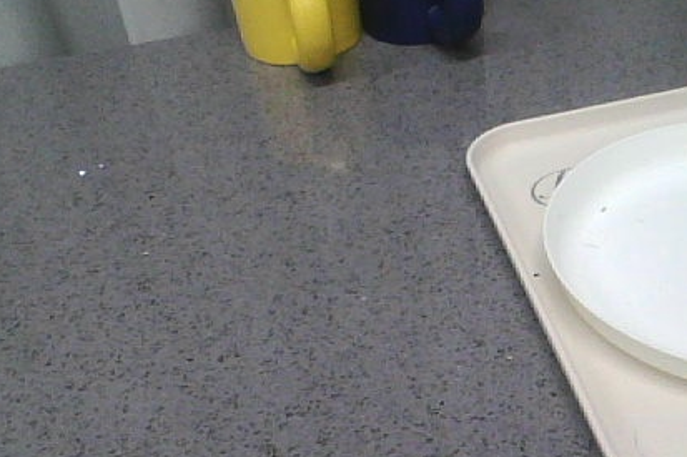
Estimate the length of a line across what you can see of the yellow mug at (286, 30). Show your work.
Actual span: about 8.3 cm
Opposite edges: (240, 30), (360, 30)
Apparent span = 360 - 240 = 120 px
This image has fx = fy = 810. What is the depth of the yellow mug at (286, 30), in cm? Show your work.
Depth = focal length * actual span / apparent span = 810 * 8.3 / 120 = 56.0 cm
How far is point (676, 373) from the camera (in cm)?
31.7
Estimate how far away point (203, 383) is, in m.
0.348
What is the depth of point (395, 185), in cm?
44.5
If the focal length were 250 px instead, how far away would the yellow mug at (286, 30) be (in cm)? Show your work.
Depth = focal length * actual span / apparent span = 250 * 8.3 / 120 = 17.3 cm
